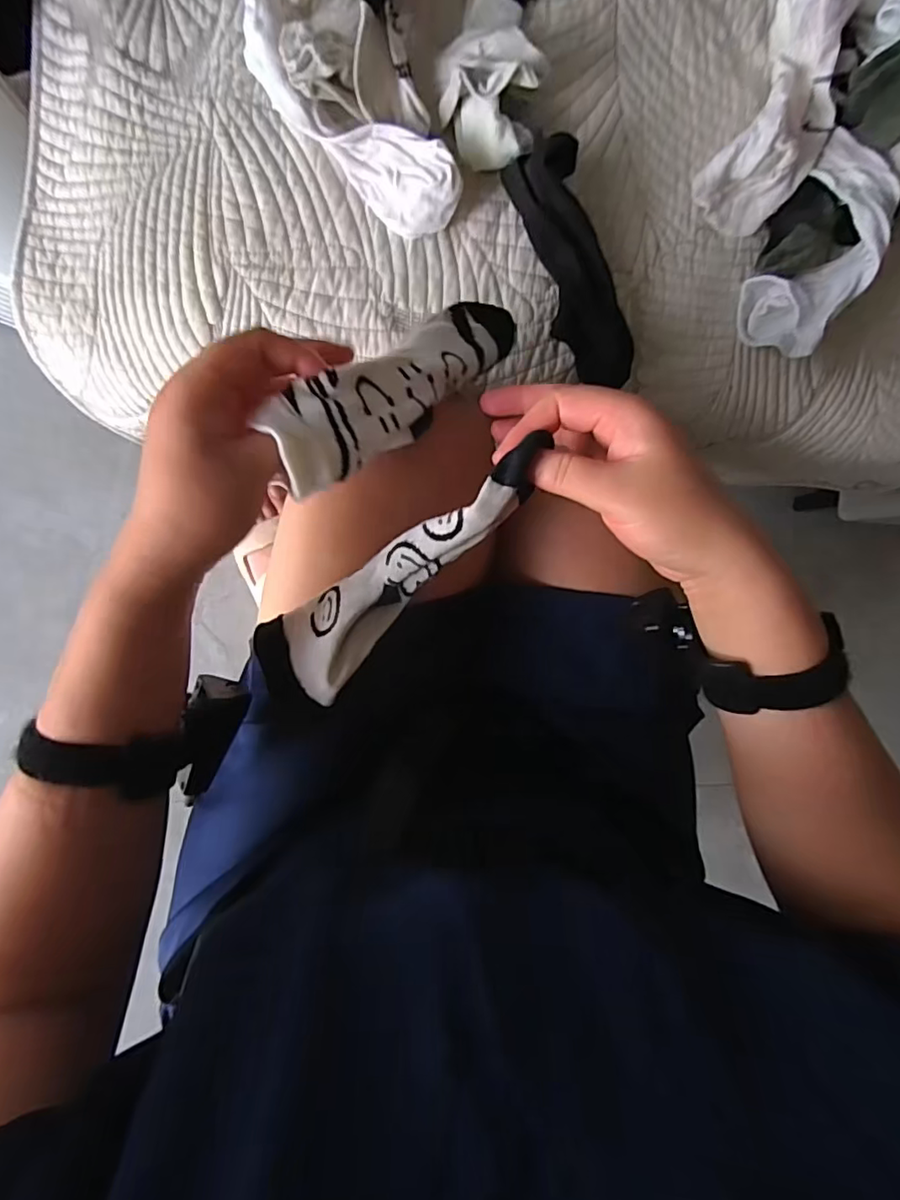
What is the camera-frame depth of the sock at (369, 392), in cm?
33.5
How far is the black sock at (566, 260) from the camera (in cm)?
40.3
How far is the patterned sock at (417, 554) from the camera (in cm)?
32.8
